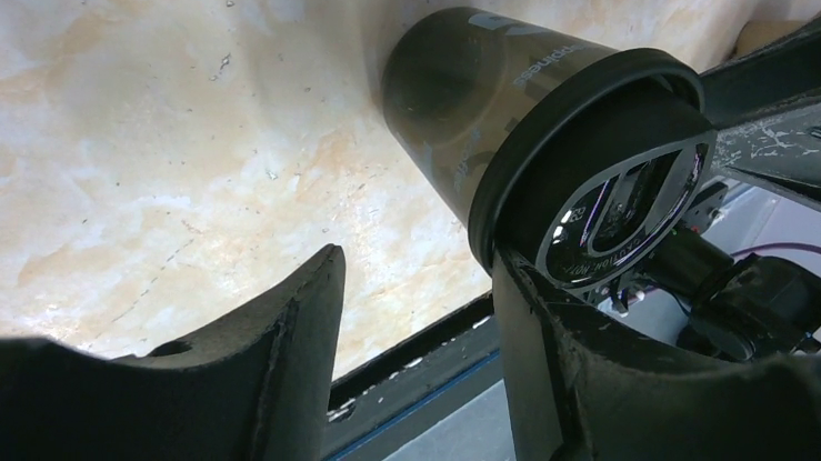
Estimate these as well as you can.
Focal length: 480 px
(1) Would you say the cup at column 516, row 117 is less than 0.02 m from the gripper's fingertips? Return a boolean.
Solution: false
